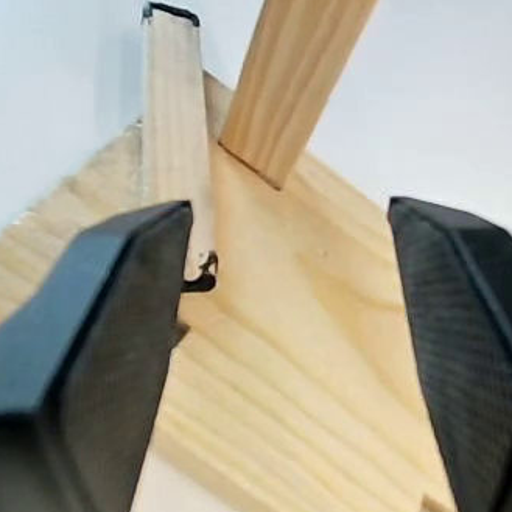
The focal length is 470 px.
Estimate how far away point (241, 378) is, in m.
0.161
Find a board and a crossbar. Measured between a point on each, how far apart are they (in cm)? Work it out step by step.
Board: pixel (284, 424), depth ≈ 16.0 cm
Crossbar: pixel (176, 128), depth ≈ 18.7 cm
Difference across the image ≈ 11.2 cm
Depth difference = 18.7 - 16.0 = 2.7 cm
Straight-line distance = √(difference across the image² + depth difference²) = √(11.2² + 2.7²) = 11.5 cm
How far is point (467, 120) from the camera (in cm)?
34.1
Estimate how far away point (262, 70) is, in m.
0.173
